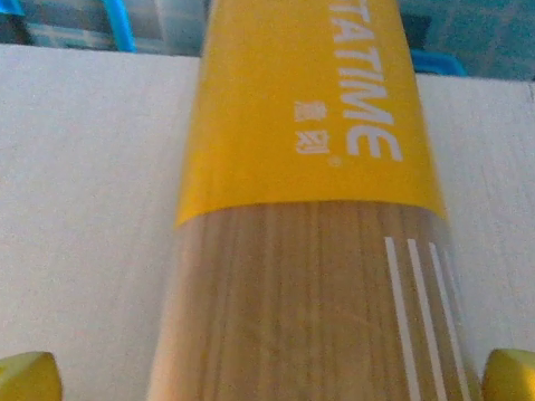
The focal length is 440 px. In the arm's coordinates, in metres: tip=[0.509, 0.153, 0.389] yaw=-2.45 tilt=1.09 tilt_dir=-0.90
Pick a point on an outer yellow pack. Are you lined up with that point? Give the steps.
Outer yellow pack: at (308, 108)
Where the gripper would land, going straight down: (270, 373)
Gap right in the picture: about 0.012 m
Gap up in the picture: about 0.076 m
Picture right, in the arm's axes = (cos(yaw), sin(yaw)) = (cos(-2.45), sin(-2.45)) = (-0.770, -0.638)
Picture up, in the arm's axes = (-sin(yaw), cos(yaw)) = (0.638, -0.770)
Move = gap right * picture right + gap up * picture up = 0.012 * (-0.770, -0.638) + 0.076 * (0.638, -0.770) = (0.039, -0.066) m
Goal = tip + move = (0.509, 0.153) + (0.039, -0.066) = (0.548, 0.087) m
Distance to move = sqrt(0.039^2 + (-0.066)^2) = 0.077 m
Lined up (within 0.02 m)? 0.077 >= 0.02, so no
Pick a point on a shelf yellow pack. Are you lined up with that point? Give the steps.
Shelf yellow pack: at (311, 352)
Where the gripper would land, going straight down: (270, 373)
Gap right in the picture: about 0.008 m
Gap up in the picture: about 0.004 m
Picture right, in the arm's axes = (cos(yaw), sin(yaw)) = (cos(-2.45), sin(-2.45)) = (-0.770, -0.638)
Picture up, in the arm's axes = (-sin(yaw), cos(yaw)) = (0.638, -0.770)
Move = gap right * picture right + gap up * picture up = 0.008 * (-0.770, -0.638) + 0.004 * (0.638, -0.770) = (-0.004, -0.008) m
Goal = tip + move = (0.509, 0.153) + (-0.004, -0.008) = (0.505, 0.145) m
Distance to move = sqrt((-0.004)^2 + (-0.008)^2) = 0.009 m
Lined up (within 0.02 m)? 0.009 < 0.02, so yes
